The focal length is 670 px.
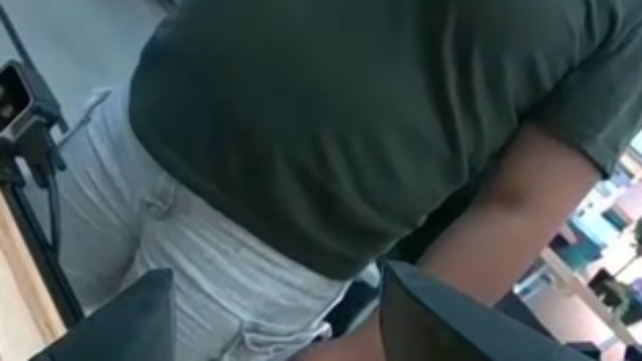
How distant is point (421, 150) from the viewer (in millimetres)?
549

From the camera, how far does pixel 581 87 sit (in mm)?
554

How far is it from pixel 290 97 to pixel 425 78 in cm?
10.6

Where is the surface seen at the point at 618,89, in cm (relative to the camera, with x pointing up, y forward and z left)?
(7.0, 55.1, -22.4)

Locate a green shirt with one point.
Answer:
(413, 48)

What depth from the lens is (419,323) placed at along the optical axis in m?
0.092

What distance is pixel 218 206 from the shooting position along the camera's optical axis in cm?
56.1

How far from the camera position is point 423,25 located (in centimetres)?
53.1

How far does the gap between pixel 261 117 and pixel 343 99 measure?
2.65 inches

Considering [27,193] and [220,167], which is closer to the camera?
[27,193]

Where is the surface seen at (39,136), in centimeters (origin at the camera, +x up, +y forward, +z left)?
(2.7, 38.5, 17.2)

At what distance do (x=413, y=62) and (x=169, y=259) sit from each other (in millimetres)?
260

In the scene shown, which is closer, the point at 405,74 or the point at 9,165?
the point at 9,165

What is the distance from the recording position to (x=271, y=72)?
0.541m

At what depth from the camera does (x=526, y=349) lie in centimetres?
7.9

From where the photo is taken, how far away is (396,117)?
537mm

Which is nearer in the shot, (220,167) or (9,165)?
(9,165)
